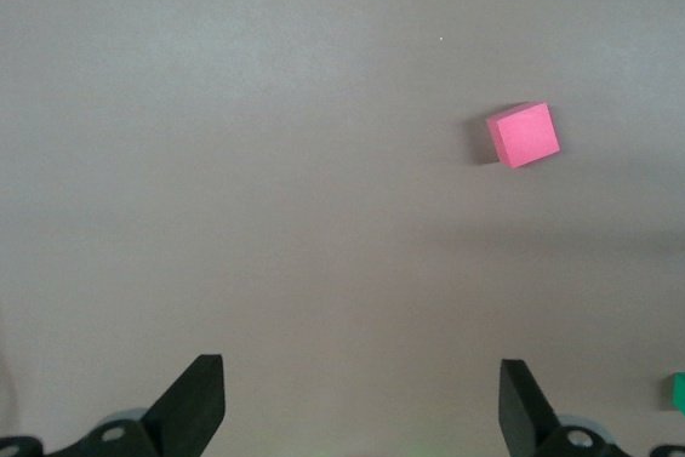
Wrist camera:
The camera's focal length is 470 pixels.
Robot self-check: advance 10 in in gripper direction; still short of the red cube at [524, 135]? yes
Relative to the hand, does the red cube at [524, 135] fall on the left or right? right
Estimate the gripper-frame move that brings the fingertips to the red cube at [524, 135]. 6.4 in right, 4.4 in up and 15.2 in forward
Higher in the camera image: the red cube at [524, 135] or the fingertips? the red cube at [524, 135]
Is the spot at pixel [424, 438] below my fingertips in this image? yes
